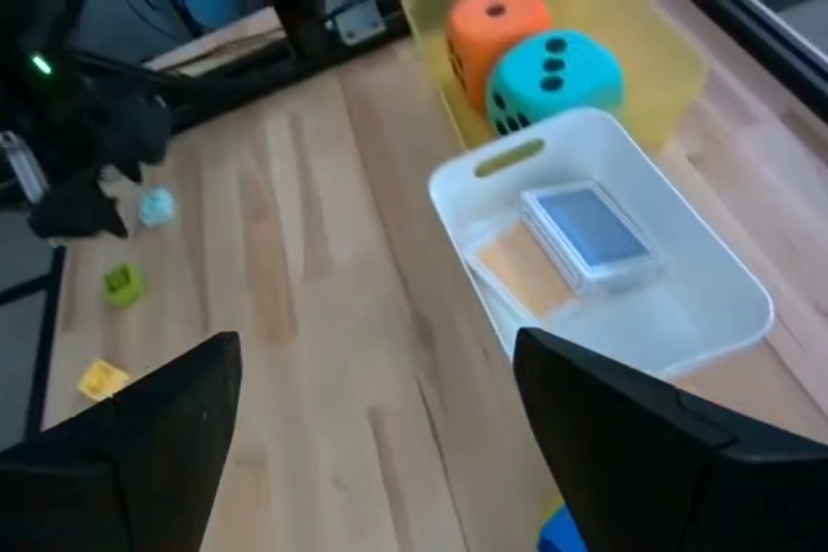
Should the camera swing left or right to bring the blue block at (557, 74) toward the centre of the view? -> Right.
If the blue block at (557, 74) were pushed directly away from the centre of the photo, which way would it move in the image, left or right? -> Right.
